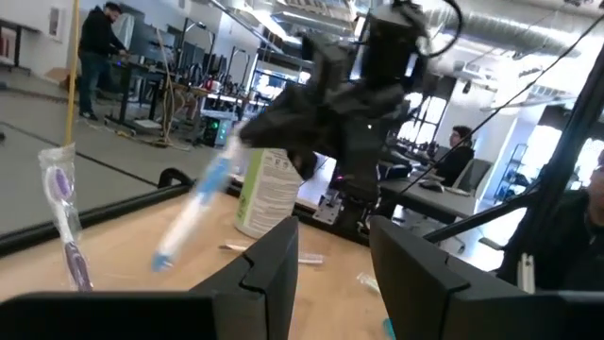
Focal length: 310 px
> Which one is more in the foreground, point (498,96) or point (322,93)?
point (322,93)
> Which one is more in the foreground, point (323,128) or point (430,209)?
point (323,128)
> Which one is more in the foreground, point (258,16) or point (179,211)?
point (179,211)
> Point (376,121) is how far from the camera?
0.349 m
